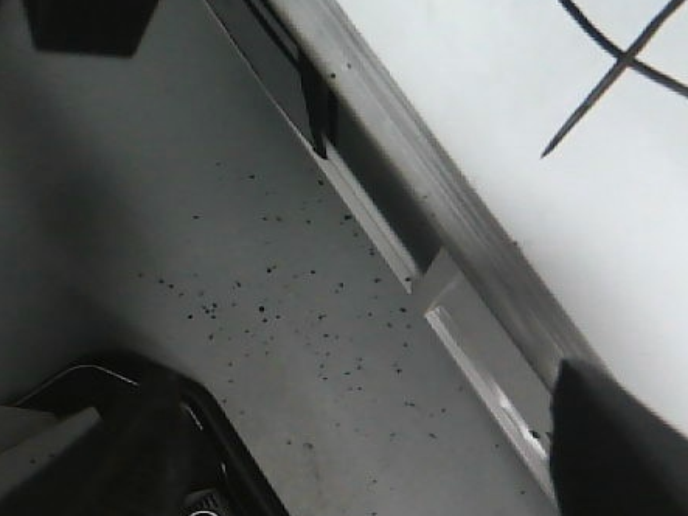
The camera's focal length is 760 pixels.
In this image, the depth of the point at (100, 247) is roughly 109.6 cm.
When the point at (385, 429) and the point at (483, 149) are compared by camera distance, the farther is the point at (385, 429).
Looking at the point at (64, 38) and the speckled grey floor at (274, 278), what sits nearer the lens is the point at (64, 38).
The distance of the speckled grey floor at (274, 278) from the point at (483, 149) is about 78.3 cm.
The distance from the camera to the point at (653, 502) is 8.1 cm.
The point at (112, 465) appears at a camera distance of 8.7 cm.
